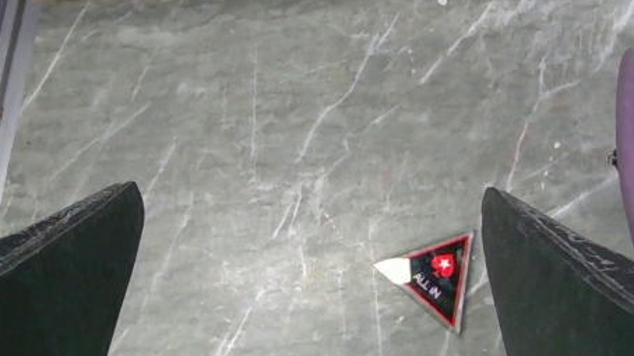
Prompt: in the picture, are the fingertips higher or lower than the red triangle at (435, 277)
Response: higher

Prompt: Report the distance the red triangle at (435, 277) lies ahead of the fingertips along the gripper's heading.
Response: 3.6 inches

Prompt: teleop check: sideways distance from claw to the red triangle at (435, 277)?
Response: right: 2.8 inches

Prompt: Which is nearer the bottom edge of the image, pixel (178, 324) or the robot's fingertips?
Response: pixel (178, 324)

